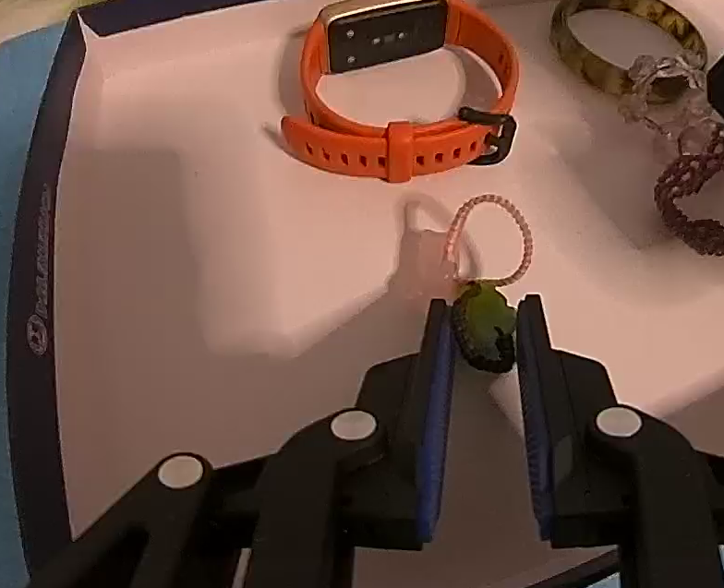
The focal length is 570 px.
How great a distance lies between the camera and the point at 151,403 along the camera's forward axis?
0.421ft

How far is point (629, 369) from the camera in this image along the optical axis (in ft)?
0.417

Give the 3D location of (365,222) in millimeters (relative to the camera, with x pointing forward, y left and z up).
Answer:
(149, -1, 19)

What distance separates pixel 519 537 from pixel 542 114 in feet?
0.403

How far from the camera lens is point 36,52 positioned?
0.182 m

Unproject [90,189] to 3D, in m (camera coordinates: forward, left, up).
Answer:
(0.155, 0.082, 0.026)

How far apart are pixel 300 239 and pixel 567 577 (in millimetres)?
102

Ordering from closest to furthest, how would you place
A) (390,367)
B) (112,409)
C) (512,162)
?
(390,367)
(112,409)
(512,162)

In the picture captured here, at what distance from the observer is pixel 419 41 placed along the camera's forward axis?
169 mm

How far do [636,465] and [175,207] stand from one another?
13.0 cm

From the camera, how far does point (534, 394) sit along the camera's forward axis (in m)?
0.090

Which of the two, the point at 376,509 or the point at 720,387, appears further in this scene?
the point at 720,387

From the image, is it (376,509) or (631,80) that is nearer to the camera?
(376,509)

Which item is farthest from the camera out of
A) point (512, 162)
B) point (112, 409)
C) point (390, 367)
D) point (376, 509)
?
point (512, 162)

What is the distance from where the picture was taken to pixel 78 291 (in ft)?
0.439

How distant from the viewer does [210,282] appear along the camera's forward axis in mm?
142

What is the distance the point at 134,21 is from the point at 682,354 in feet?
0.640

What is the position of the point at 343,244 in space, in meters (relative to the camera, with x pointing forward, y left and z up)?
(0.146, 0.005, 0.013)

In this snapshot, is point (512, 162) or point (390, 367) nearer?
point (390, 367)

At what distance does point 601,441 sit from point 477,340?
0.052m

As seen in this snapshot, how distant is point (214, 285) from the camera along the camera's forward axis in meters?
0.142

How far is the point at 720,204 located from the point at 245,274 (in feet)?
0.456

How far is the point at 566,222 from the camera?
0.146m
